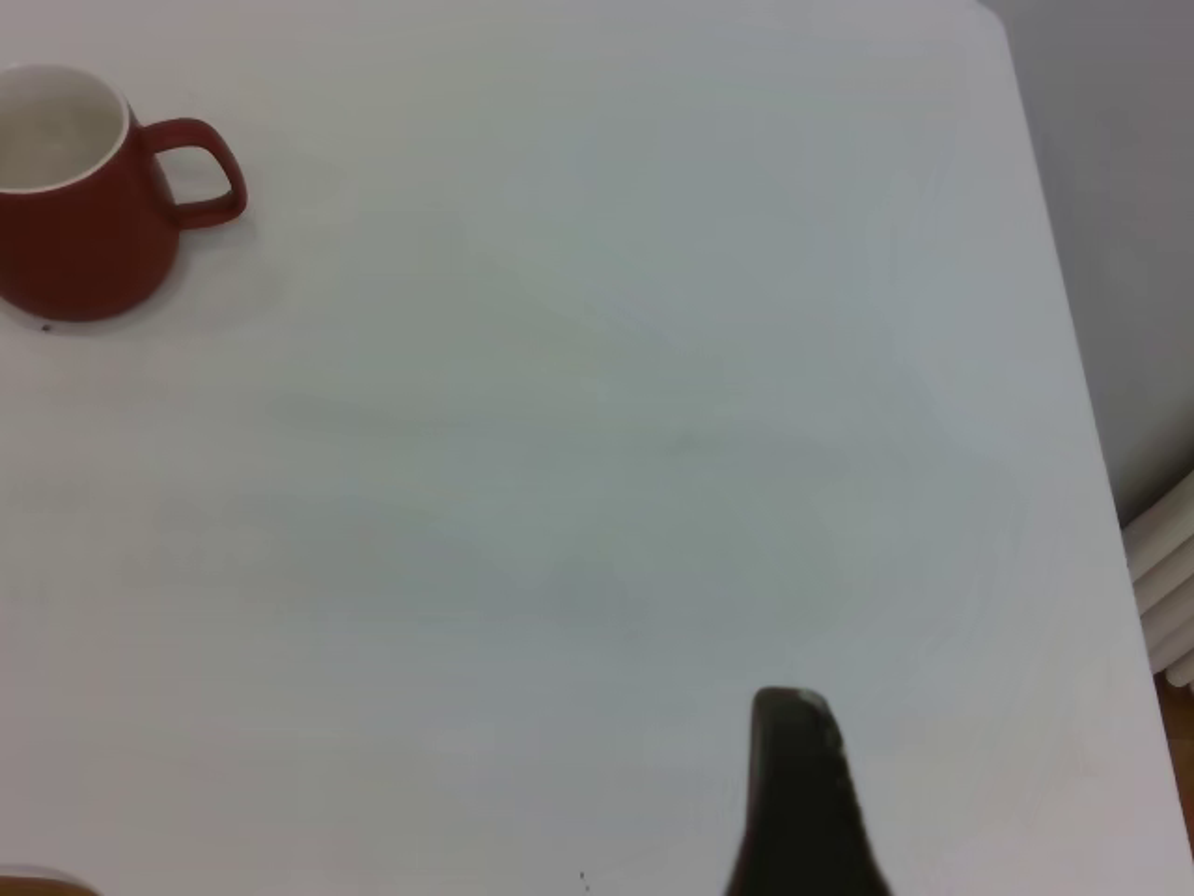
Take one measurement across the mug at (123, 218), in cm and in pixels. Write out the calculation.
True size ≈ 9.9 cm
Edges: (123, 99), (123, 310)
Apparent size = 310 - 99 = 211 px
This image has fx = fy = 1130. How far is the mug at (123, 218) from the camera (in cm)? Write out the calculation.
Depth = focal length · true size / apparent size = 1130 · 9.9 / 211 = 53.0 cm
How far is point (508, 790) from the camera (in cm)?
45.3
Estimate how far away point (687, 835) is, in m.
0.451
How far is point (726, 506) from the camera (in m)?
0.527
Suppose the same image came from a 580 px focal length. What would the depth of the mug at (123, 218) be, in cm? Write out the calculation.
Depth = focal length · true size / apparent size = 580 · 9.9 / 211 = 27.2 cm
